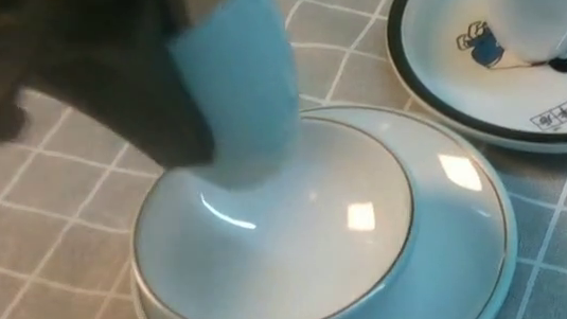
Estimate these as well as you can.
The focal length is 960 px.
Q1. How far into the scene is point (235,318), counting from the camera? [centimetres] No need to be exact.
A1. Around 41 cm

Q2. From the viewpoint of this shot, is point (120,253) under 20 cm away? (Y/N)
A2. N

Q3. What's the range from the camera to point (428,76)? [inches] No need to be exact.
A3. Around 21 in

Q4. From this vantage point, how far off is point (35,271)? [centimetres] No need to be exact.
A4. Around 50 cm

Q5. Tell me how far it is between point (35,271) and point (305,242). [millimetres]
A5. Around 155 mm

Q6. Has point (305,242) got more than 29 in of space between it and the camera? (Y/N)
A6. N

